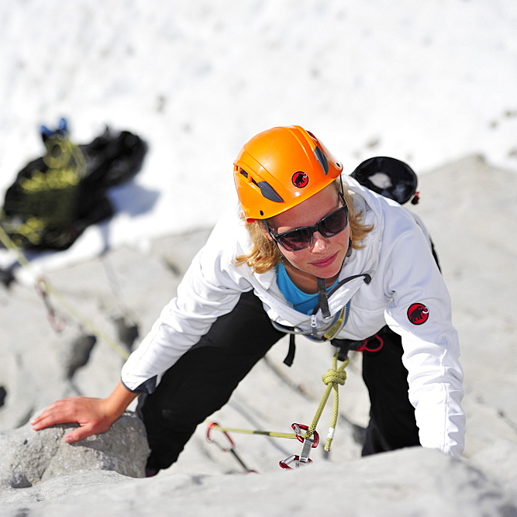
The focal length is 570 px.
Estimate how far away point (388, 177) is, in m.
2.445
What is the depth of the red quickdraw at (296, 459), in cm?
235.7
